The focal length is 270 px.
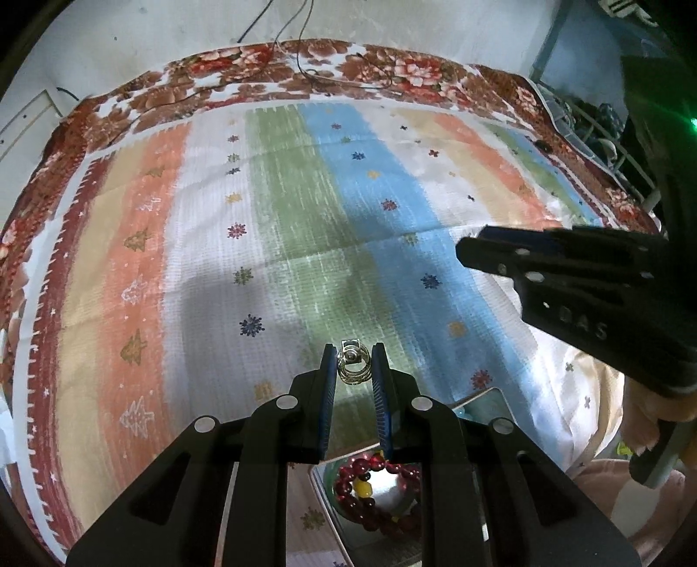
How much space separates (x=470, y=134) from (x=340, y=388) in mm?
633

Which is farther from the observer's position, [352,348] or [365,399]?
[365,399]

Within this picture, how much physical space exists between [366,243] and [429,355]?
0.139 m

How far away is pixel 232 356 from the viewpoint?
8.24 inches

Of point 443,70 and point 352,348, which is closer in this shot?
point 352,348

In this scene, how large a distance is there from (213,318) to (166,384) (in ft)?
0.256

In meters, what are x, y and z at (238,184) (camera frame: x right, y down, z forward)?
(-0.154, -0.139, 0.317)

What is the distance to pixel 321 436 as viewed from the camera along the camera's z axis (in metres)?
0.066

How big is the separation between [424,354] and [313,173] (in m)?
0.275

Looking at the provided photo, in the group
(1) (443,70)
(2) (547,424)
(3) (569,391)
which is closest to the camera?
(2) (547,424)

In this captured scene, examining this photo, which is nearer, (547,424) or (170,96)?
(547,424)

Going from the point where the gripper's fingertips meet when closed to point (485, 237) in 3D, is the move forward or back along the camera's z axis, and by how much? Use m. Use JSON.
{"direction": "forward", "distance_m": 0.019}

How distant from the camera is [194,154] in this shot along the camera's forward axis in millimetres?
343

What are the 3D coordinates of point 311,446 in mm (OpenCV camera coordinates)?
(-11, 42, 62)

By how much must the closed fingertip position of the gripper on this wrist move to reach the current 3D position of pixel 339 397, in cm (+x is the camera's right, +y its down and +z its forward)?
(-1.2, 5.6, 7.9)

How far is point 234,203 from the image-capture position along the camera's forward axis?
11.74 inches

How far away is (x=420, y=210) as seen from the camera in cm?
33.7

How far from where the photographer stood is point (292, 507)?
15.2cm

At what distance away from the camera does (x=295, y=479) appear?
16.6cm

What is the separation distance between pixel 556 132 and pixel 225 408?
137.6cm

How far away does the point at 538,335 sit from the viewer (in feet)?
0.850

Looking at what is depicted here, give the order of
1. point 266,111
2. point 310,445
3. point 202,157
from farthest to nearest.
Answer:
point 266,111
point 202,157
point 310,445

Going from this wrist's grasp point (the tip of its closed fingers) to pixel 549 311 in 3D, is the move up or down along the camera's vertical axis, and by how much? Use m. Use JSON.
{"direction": "up", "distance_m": 0.027}

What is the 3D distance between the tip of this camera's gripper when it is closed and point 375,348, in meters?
0.016

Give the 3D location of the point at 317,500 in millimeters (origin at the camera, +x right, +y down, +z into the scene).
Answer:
(-28, 166, 160)

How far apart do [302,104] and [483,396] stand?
23.32 inches

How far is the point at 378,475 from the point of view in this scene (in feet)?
0.573
